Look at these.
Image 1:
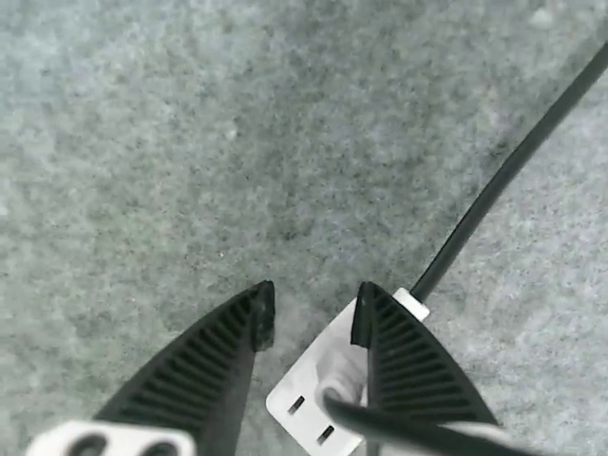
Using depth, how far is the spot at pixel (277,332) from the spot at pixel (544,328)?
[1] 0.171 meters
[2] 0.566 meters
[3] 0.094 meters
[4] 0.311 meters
[3]

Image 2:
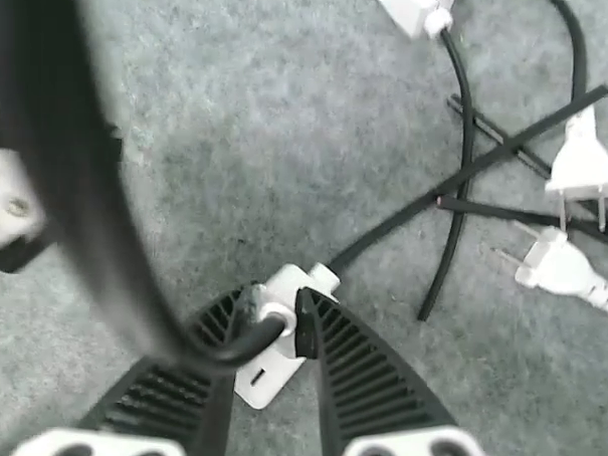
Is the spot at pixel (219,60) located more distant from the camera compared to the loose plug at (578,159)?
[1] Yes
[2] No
[1]

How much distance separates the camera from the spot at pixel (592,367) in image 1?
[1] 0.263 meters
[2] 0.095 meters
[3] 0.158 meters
[3]

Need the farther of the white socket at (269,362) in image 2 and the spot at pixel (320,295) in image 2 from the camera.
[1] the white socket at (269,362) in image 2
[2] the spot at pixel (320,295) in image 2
[1]

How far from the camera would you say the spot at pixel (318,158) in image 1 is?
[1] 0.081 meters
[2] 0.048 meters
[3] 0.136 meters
[3]

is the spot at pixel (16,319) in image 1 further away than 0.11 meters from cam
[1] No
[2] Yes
[2]

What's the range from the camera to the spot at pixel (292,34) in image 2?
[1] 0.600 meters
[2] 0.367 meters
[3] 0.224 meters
[3]

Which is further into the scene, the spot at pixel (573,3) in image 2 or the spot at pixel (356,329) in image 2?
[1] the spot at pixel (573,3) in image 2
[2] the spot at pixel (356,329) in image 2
[1]

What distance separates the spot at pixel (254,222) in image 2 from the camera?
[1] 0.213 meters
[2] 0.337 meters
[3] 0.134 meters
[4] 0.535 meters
[1]

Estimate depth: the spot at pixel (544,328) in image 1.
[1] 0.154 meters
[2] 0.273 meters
[1]

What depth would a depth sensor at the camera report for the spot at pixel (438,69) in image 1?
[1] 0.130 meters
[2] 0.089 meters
[1]

